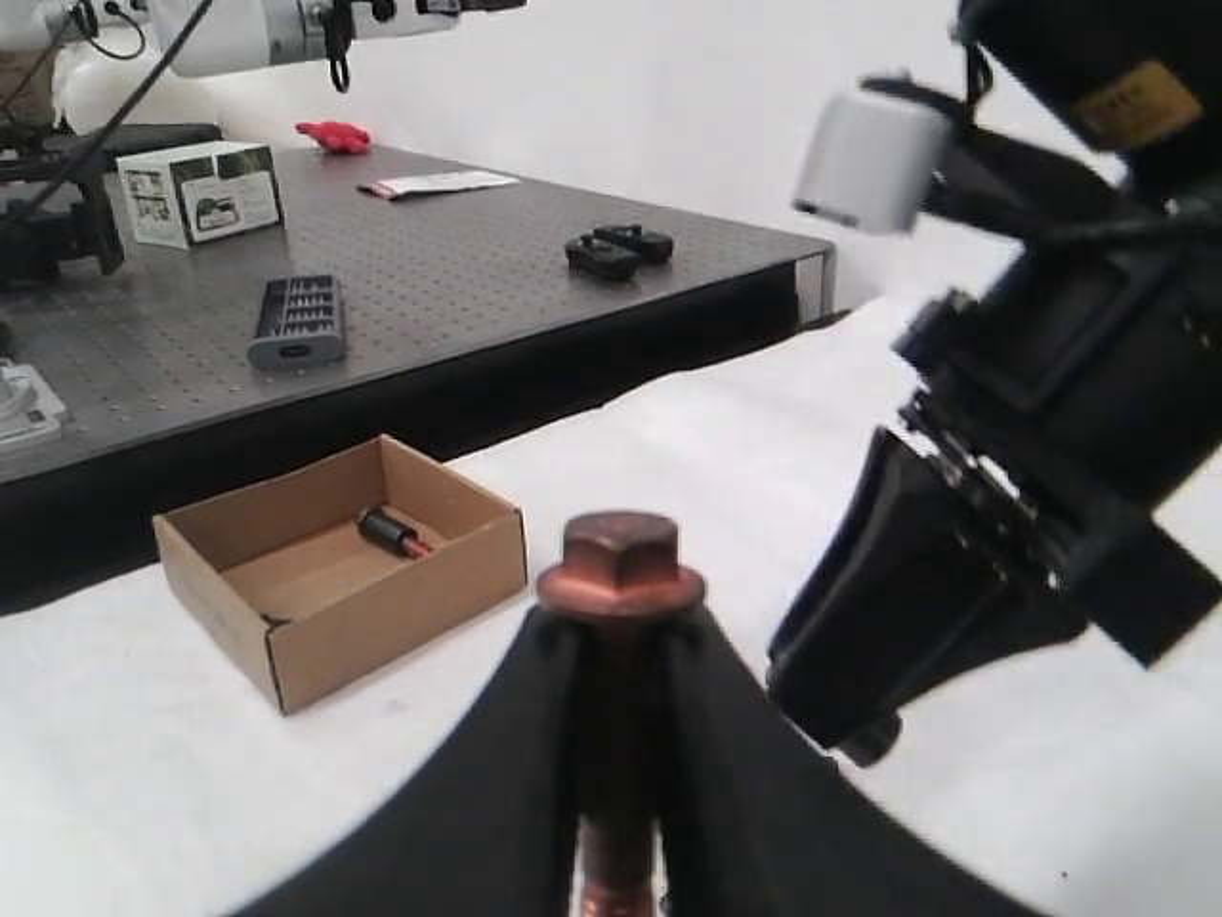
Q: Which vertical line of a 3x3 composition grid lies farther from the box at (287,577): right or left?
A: Right
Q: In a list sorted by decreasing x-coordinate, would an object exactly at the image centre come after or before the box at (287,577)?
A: Before
